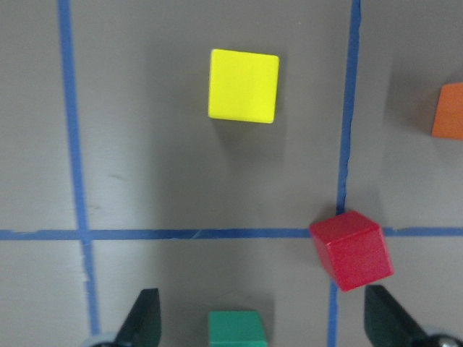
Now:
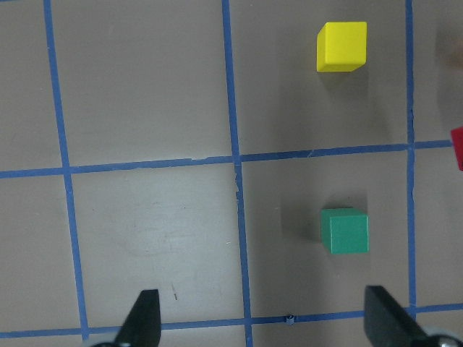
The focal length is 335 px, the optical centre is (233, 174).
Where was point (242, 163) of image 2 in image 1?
[93, 242]
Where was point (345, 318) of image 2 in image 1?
out of view
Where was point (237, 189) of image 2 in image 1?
[85, 278]
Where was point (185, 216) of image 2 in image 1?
[5, 312]
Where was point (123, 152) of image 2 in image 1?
out of view
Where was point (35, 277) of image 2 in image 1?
out of view
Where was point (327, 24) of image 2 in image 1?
[214, 52]
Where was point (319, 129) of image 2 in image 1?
[210, 200]
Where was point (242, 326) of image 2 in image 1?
out of view
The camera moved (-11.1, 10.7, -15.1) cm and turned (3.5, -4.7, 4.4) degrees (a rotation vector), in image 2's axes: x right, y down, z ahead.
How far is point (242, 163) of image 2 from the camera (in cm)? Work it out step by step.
In image 1: (93, 242)
Lens distortion: small
With the camera's turn undone = (93, 242) rotated by (-3.5, 4.7, -4.4) degrees = (129, 271)
Shift in x = 129 - 242 = -113 px
Pixels from centre = 129 - 233 = -104 px
Depth = (focal length × move right - pixels from centre × move ahead) / shift = (335 × (-11.1) - (-104) × (-15.1)) / (-113) = (-3718.5 - 1570.4) / (-113) = -5288.9 / (-113) = 46.8 cm
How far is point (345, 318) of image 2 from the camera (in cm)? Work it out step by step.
In image 1: out of view, so can't triangulate
Depth by eye ≈ 49.0 cm
